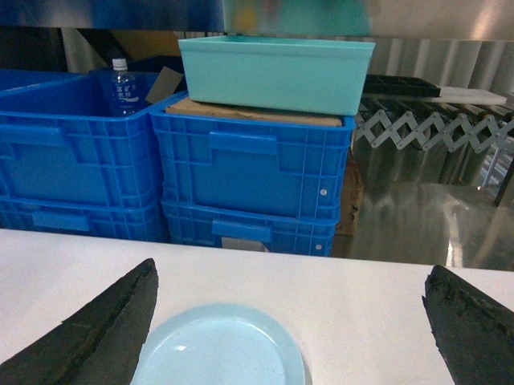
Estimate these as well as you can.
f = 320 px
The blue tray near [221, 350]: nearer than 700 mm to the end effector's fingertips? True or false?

True

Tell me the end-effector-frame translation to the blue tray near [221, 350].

Left: 57 mm; down: 265 mm; forward: 156 mm

